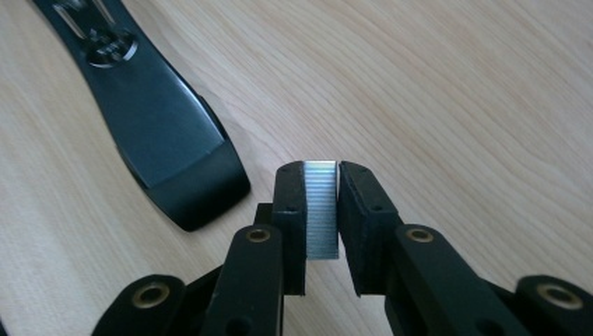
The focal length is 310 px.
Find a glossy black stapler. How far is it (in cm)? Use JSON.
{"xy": [174, 143], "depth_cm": 15.0}
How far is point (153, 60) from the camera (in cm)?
16.5
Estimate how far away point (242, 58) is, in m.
0.187
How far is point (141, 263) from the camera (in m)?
0.146
